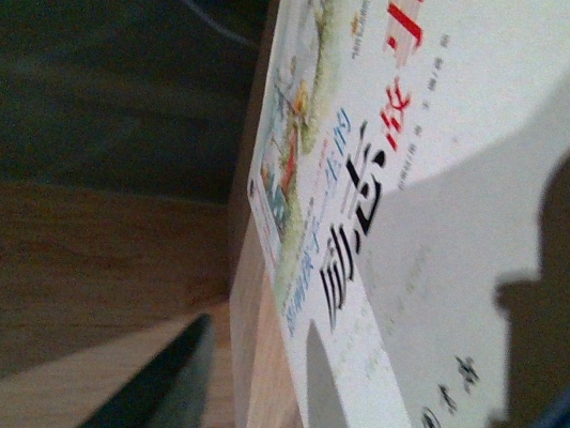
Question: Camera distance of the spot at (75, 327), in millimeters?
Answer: 342 mm.

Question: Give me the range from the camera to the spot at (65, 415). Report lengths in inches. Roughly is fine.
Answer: 11 in.

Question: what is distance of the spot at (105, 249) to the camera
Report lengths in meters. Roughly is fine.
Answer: 0.42 m.

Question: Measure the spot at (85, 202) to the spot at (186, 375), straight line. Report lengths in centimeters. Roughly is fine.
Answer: 44 cm.

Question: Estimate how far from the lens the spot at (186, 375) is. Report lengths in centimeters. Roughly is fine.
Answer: 8 cm.

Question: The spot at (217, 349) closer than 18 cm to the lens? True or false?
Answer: False.

